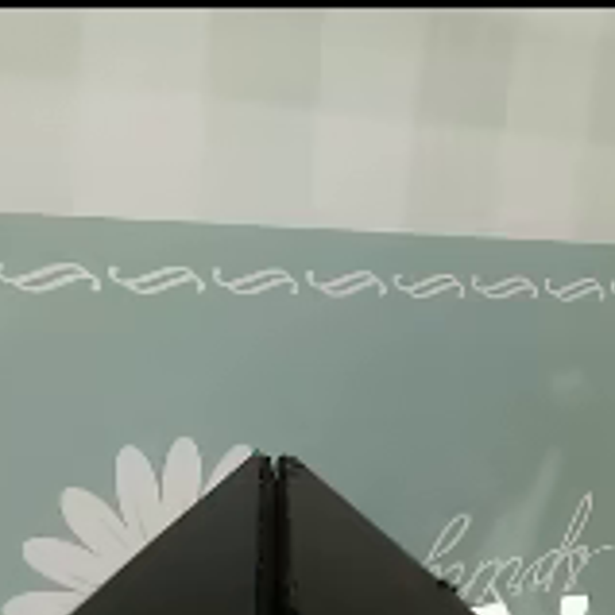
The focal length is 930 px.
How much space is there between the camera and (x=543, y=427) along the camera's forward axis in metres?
0.381

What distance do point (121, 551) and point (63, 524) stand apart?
23mm

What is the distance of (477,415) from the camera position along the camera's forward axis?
14.38 inches

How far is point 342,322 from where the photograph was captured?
1.087ft

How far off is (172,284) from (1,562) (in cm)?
10.4

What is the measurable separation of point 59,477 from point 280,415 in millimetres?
79

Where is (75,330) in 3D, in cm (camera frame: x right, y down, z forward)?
(-7.2, 0.7, 28.9)

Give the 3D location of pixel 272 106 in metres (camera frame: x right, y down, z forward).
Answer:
(-0.011, -0.065, 0.305)

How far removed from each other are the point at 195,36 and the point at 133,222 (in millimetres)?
60

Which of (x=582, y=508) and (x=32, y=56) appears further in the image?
(x=582, y=508)

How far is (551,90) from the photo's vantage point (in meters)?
0.352

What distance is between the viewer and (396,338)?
343 millimetres

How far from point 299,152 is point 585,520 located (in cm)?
20.9

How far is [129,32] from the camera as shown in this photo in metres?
0.280

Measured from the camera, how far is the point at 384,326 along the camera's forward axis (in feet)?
1.114

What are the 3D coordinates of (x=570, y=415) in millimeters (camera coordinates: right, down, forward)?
(109, 45, 387)

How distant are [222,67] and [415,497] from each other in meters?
0.176

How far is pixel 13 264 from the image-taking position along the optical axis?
0.277 m

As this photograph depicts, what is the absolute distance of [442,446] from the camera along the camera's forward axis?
1.182ft

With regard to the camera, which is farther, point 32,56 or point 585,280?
point 585,280
